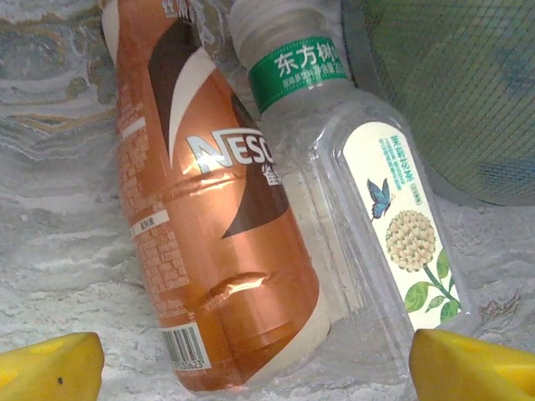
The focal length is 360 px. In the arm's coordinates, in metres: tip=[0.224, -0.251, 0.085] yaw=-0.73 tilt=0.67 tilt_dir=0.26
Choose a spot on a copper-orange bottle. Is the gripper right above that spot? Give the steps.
Copper-orange bottle: pixel (232, 284)
Spot straight below the gripper: (248, 347)
Offset right in the image ≈ -0.004 m
Offset up in the image ≈ 0.017 m
Image right, in the arm's axes = (cos(yaw), sin(yaw)) = (cos(-0.73), sin(-0.73)) = (0.745, -0.667)
Image up, in the arm's axes = (-sin(yaw), cos(yaw)) = (0.667, 0.745)
Move = offset right × image right + offset up × image up = -0.004 × (0.745, -0.667) + 0.017 × (0.667, 0.745) = (0.008, 0.015) m
New position = tip + move = (0.224, -0.251) + (0.008, 0.015) = (0.232, -0.236) m
Length of the move = √(0.008² + 0.015²) = 0.017 m
Lined up (within 0.02 m)? 0.017 < 0.02, so yes
